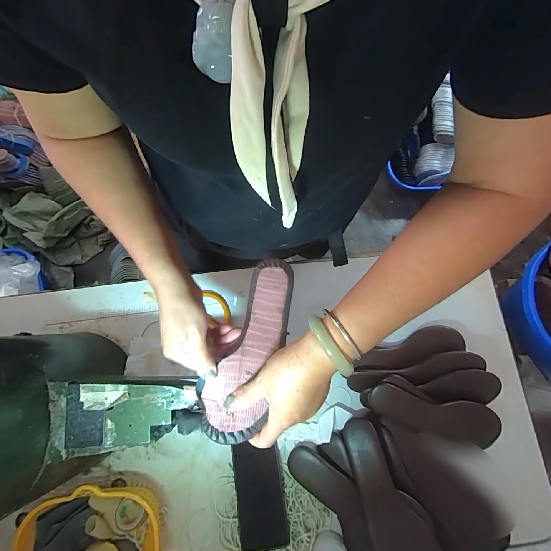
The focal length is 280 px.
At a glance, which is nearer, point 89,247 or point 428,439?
point 428,439

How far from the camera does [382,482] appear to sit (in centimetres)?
42.0

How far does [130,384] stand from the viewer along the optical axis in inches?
13.15

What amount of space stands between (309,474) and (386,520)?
12.3 centimetres

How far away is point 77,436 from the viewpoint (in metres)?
0.322

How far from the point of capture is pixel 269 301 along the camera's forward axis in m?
0.356

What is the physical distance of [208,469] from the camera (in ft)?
1.568

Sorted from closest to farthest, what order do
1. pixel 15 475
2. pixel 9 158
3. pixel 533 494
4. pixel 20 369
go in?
1. pixel 15 475
2. pixel 20 369
3. pixel 533 494
4. pixel 9 158

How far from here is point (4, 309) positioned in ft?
1.725

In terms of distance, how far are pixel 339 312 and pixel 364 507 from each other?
0.360 meters

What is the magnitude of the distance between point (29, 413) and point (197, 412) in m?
0.179

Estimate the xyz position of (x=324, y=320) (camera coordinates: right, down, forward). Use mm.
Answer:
(49, 45, 276)

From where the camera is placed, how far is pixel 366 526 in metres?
0.415

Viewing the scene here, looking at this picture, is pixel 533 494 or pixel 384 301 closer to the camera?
pixel 384 301

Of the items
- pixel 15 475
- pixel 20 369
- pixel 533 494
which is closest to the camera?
pixel 15 475

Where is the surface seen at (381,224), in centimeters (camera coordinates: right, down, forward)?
(53.5, -25.8, 138.8)

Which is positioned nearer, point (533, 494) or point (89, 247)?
point (533, 494)

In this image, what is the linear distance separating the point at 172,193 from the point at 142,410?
0.273 metres

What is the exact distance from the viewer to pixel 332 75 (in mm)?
152

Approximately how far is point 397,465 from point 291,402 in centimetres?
30.4

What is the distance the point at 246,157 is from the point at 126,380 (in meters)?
0.312

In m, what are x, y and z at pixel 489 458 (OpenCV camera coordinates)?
(0.356, 0.305, 0.458)

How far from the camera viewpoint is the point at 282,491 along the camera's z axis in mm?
459
